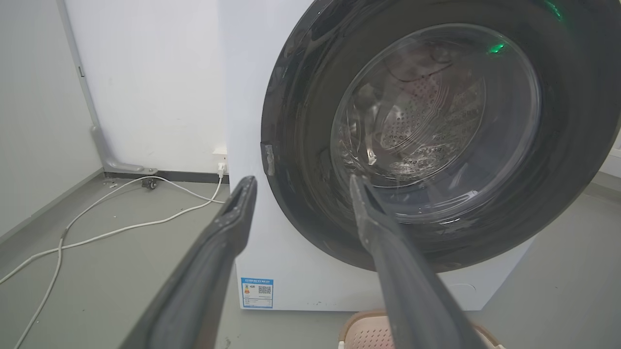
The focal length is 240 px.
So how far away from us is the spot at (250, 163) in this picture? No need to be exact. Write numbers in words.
three hundred seventy millimetres
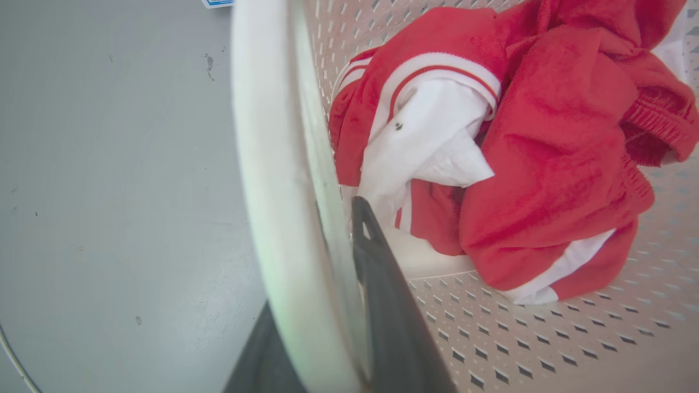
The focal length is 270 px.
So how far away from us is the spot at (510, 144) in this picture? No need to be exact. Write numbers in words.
one hundred sixty-five millimetres
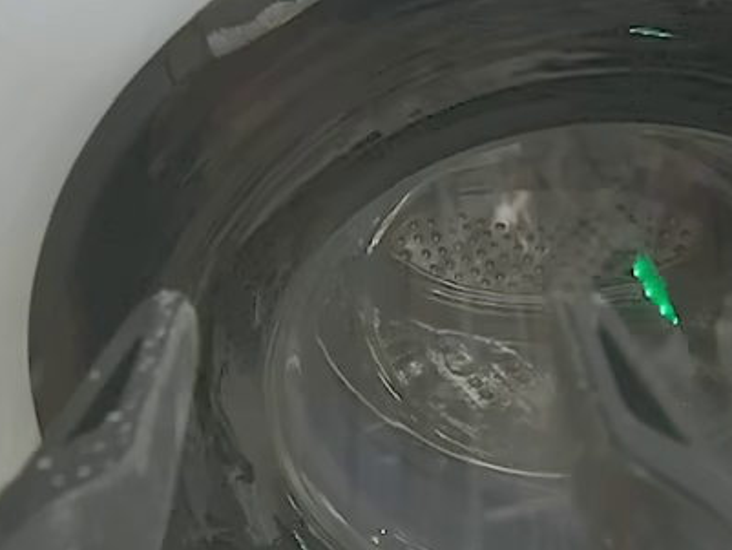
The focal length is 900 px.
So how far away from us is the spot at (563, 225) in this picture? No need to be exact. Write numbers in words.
four hundred four millimetres
